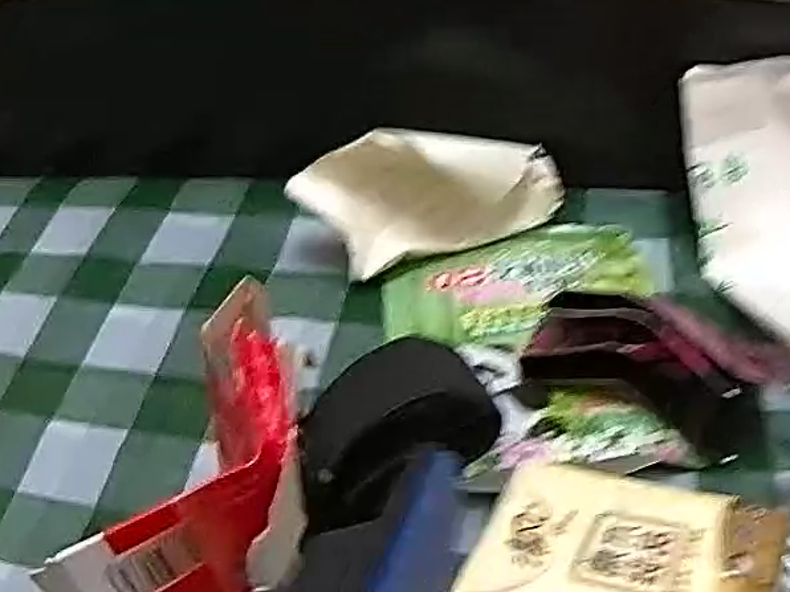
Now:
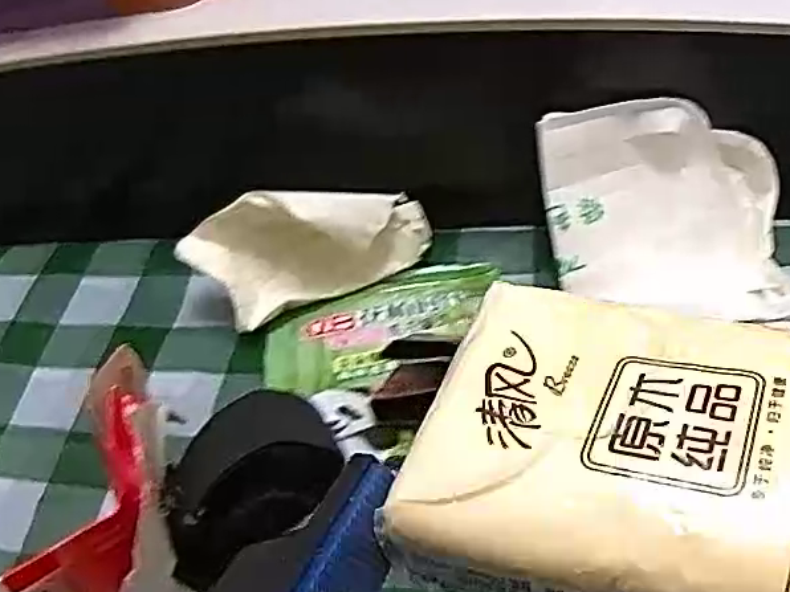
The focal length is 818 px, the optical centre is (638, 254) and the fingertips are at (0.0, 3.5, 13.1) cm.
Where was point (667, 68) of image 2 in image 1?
out of view
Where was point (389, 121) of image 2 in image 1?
[513, 72]
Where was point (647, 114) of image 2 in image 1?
out of view
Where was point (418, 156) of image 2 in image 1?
[540, 112]
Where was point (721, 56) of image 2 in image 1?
out of view
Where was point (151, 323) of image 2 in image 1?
[250, 265]
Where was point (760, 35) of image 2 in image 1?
out of view
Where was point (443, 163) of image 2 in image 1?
[565, 122]
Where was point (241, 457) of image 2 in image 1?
[398, 407]
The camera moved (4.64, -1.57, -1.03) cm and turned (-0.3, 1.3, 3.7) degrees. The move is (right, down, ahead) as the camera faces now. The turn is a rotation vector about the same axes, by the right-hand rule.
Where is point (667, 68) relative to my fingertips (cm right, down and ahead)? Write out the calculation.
Same point in image 1: out of view, so can't triangulate
Depth by eye ≈ 32.8 cm
Right of the camera = (x − centre x) × depth / focal length = (667 − 638) × 32.8 / 818 = 1.2 cm
Down from the camera = (y − centre y) × depth / focal length = (68 − 254) × 32.8 / 818 = -7.5 cm
Offset = (right, down, depth) − fingertips = (1.2, -7.5, 32.8) − (0.0, 3.5, 13.1) = (1.2, -11.0, 19.7) cm
If I closed now, would that point be between the fingertips? no
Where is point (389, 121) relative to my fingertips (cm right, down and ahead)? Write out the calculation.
Same point in image 1: (513, 72)
Lens distortion: too large to triangulate
Depth by eye ≈ 32.4 cm
Right of the camera ≈ -10.3 cm
Down from the camera ≈ -5.5 cm
Offset = (right, down, depth) − fingertips = (-10.3, -5.5, 32.4) − (0.0, 3.5, 13.1) = (-10.3, -9.0, 19.3) cm
If I closed now, would that point be between the fingertips? no
